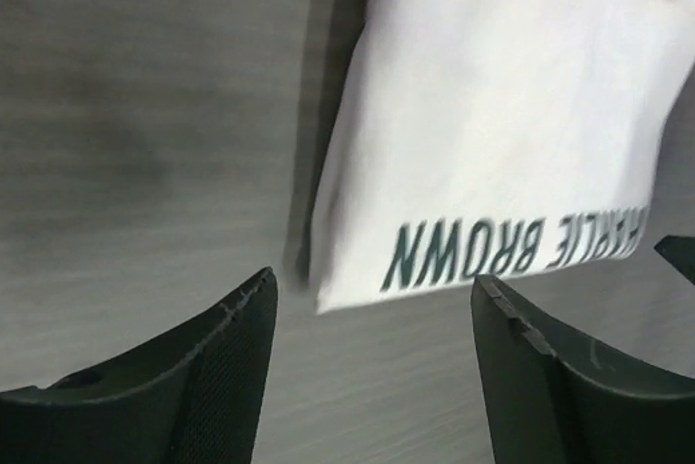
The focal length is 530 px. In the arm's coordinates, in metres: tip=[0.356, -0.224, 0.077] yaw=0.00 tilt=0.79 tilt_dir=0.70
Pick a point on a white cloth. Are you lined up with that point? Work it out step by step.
White cloth: pixel (529, 44)
Spot straight below the gripper: (276, 215)
Gap right in the image ≈ 0.098 m
Gap up in the image ≈ 0.058 m
Image right, in the arm's axes = (cos(yaw), sin(yaw)) = (cos(0.00), sin(0.00)) = (1.000, 0.000)
Image up, in the arm's axes = (-sin(yaw), cos(yaw)) = (0.000, 1.000)
Move = gap right × image right + gap up × image up = 0.098 × (1.000, 0.000) + 0.058 × (0.000, 1.000) = (0.098, 0.058) m
New position = tip + move = (0.356, -0.224) + (0.098, 0.058) = (0.454, -0.166) m
Distance to move = √(0.098² + 0.058²) = 0.114 m
Lined up (within 0.02 m)? 0.114 ≥ 0.02, so no
